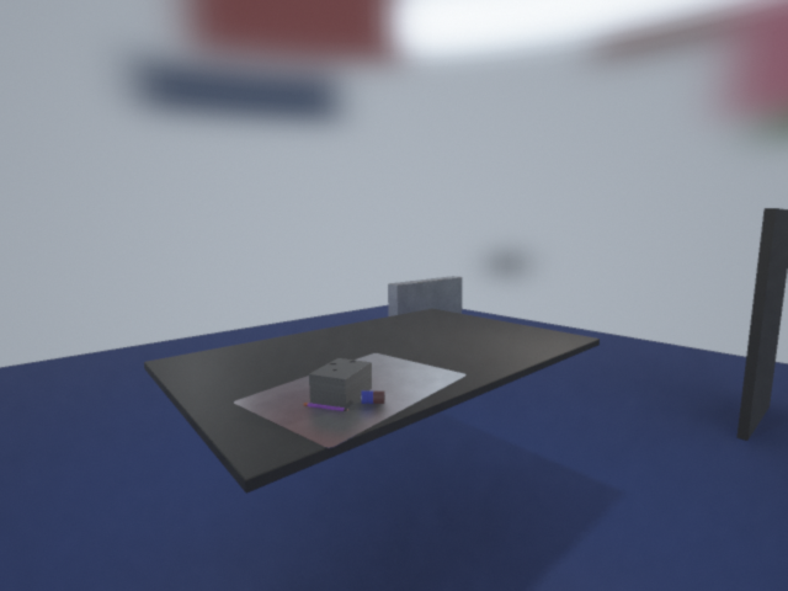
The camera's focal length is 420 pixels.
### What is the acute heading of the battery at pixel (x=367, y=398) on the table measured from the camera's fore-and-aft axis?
90°

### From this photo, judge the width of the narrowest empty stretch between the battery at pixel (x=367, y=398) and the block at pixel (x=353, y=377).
0.016 m

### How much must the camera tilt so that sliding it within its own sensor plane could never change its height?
81°

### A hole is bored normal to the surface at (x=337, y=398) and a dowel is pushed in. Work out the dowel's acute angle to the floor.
0°

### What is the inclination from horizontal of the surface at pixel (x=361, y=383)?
90°

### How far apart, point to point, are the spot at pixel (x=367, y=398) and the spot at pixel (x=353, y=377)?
0.065 m

